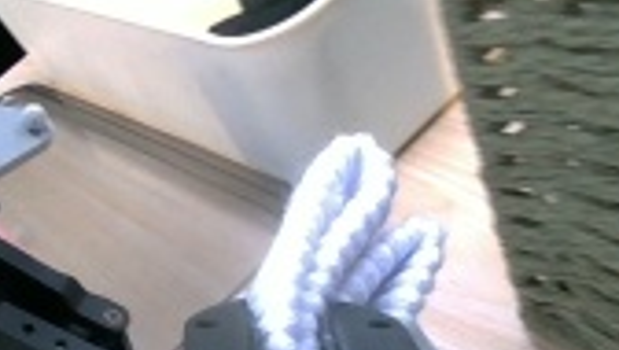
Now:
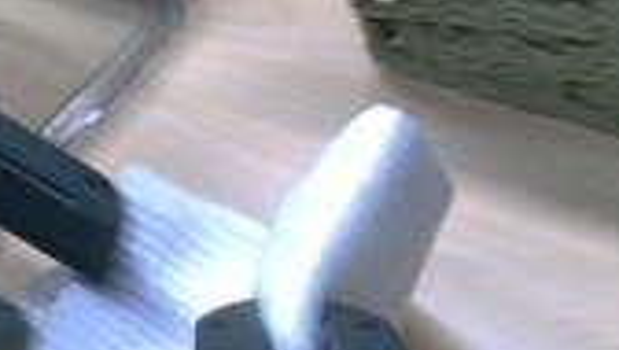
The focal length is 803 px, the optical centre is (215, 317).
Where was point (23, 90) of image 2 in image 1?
[156, 283]
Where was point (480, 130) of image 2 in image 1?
out of view
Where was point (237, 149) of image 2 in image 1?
out of view
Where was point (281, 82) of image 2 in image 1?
[428, 327]
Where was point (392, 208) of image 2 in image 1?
out of view
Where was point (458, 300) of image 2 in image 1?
out of view
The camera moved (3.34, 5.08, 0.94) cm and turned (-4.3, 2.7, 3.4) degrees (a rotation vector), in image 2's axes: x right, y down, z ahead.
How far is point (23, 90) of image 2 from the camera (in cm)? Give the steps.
In image 1: (156, 283)
Lens distortion: small
With the camera's turn undone = (156, 283) rotated by (4.3, -2.7, -3.4) degrees = (114, 227)
Parallax in y = 227 − 90 = 137 px
Pixels from centre = 227 − 317 = -90 px
Depth = (focal length × move down − pixels from centre × move ahead) / parallax = (803 × 5.08 − (-90) × 0.94) / 137 = (4079.24 − (-84.6)) / 137 = 4163.84 / 137 = 30.4 cm
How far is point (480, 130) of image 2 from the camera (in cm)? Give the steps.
In image 1: out of view, so can't triangulate
Depth ≈ 19.3 cm
